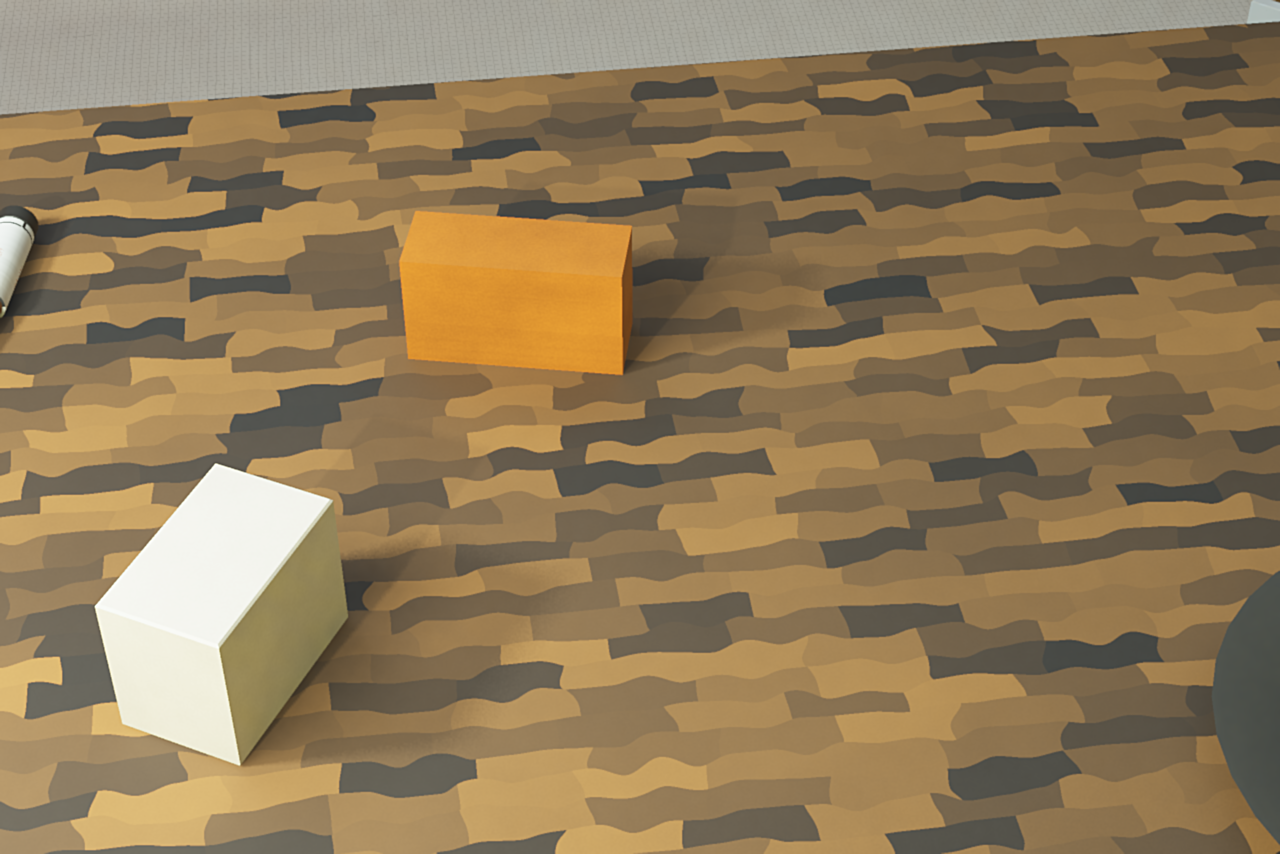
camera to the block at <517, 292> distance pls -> 32.4 inches
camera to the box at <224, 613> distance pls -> 26.6 inches
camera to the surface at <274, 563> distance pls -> 27.2 inches
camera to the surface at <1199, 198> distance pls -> 36.4 inches
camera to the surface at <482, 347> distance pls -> 33.1 inches
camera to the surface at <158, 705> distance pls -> 27.6 inches
